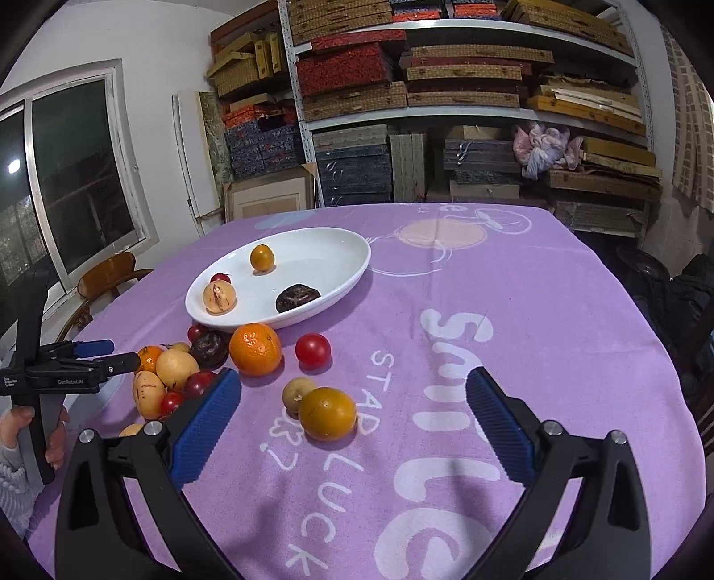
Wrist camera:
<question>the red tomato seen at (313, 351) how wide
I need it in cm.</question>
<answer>Looks like 3.0 cm.</answer>
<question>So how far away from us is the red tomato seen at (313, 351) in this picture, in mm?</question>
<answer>That's 225 mm.</answer>
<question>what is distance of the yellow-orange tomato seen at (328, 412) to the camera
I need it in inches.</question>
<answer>The camera is 6.4 in from the yellow-orange tomato seen at (328, 412).</answer>
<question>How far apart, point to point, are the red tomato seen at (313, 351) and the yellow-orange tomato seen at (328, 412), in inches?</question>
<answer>Looks like 2.8 in.</answer>
